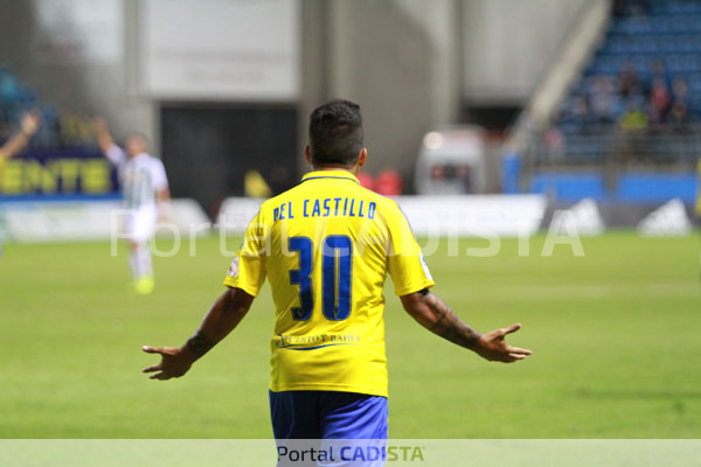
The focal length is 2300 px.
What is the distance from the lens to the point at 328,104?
9016 millimetres

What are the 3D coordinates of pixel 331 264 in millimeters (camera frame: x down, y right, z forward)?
(120, -75, 8898)

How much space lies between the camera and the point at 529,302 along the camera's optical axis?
32625 millimetres

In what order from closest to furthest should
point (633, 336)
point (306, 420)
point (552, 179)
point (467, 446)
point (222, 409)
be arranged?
1. point (306, 420)
2. point (467, 446)
3. point (222, 409)
4. point (633, 336)
5. point (552, 179)

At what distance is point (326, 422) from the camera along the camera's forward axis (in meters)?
8.71

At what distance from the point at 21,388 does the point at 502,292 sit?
17.0 metres

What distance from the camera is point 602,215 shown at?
218ft

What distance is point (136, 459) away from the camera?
46.2 feet

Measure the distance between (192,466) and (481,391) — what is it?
5640 millimetres

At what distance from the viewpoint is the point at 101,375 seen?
821 inches

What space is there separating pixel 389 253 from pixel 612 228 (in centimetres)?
5792

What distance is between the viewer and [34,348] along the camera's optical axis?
24609 millimetres

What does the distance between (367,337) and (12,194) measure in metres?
60.6

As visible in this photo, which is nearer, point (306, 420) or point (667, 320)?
point (306, 420)

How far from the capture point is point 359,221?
29.2 feet

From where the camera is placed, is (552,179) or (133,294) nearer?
(133,294)

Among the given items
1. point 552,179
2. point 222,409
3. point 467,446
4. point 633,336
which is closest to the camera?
point 467,446

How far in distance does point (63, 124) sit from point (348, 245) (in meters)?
69.1

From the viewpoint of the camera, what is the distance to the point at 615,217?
66.6 metres

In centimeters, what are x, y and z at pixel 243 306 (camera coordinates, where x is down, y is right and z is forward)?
(30, -43, 933)

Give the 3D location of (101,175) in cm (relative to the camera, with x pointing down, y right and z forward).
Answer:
(-176, -758, 6994)

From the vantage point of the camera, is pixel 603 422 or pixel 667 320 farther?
pixel 667 320

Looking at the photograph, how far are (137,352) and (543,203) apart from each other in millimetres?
43321
